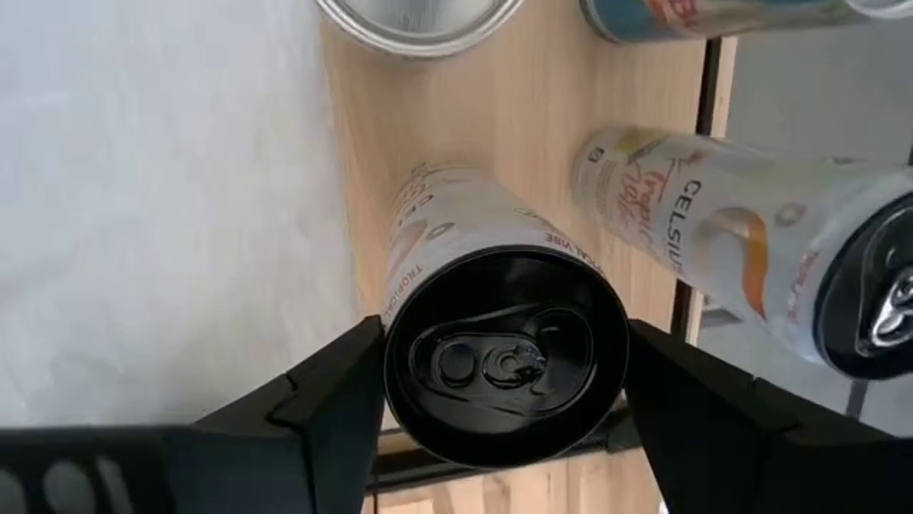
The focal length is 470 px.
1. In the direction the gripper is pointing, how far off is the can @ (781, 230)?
0.024 metres forward.
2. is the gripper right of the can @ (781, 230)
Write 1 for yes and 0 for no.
0
